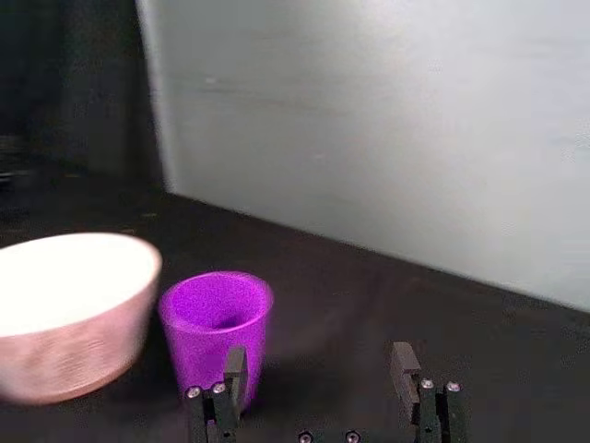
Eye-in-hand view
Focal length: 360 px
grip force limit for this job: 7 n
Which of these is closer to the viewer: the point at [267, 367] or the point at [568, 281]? Of the point at [267, 367] and the point at [568, 281], the camera is closer to the point at [267, 367].
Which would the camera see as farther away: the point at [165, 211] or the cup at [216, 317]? Between the point at [165, 211] and the cup at [216, 317], the greater distance from the camera belongs to the point at [165, 211].
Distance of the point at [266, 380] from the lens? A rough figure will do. The camera is separated from the point at [266, 380] by 12 in.
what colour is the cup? bright purple
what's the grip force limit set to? the grip force limit is 7 n.
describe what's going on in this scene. a pinkish bowl with a white inside and a purple cup sit next to each other on a dark surface. two dark gripper fingers poke in from the bottom, and there's a plain light grey panel behind.
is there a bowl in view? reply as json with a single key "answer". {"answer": "yes"}
